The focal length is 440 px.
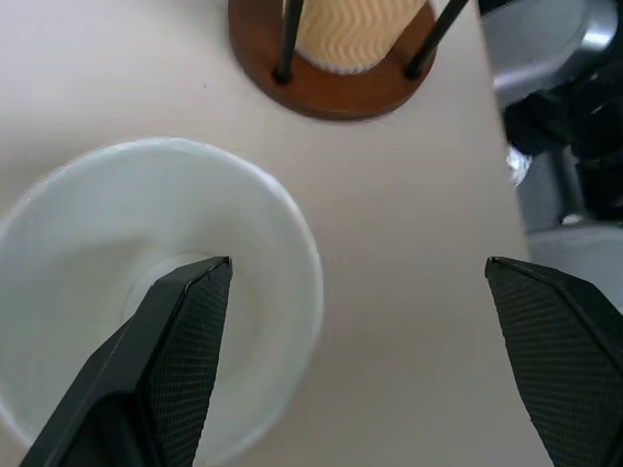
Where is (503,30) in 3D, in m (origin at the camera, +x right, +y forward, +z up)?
(0.168, 0.379, 0.178)

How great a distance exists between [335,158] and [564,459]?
6.00 inches

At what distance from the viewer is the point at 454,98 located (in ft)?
0.73

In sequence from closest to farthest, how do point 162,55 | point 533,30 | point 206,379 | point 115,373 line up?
point 115,373 → point 206,379 → point 162,55 → point 533,30

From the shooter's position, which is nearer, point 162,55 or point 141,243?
point 141,243

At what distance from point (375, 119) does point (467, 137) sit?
1.96 inches

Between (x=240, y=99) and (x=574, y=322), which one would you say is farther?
(x=240, y=99)

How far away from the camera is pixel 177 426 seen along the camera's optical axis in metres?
0.07

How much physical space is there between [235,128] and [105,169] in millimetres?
95

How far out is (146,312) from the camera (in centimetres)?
7.1

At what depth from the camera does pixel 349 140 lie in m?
0.21

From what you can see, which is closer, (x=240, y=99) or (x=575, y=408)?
(x=575, y=408)

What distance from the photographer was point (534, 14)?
362 millimetres

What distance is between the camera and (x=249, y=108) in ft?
0.65

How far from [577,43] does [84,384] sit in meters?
0.42

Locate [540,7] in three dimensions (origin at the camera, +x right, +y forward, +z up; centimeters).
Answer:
(19.0, 35.7, 18.7)

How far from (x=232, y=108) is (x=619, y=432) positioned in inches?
7.03

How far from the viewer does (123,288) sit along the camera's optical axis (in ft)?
0.51

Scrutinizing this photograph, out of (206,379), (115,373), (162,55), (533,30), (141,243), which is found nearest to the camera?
(115,373)

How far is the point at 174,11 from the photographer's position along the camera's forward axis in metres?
0.20

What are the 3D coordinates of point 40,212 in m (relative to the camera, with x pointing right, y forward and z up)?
(-0.065, 0.103, 0.005)

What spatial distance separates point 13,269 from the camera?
101 millimetres

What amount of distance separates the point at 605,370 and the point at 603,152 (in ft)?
1.17
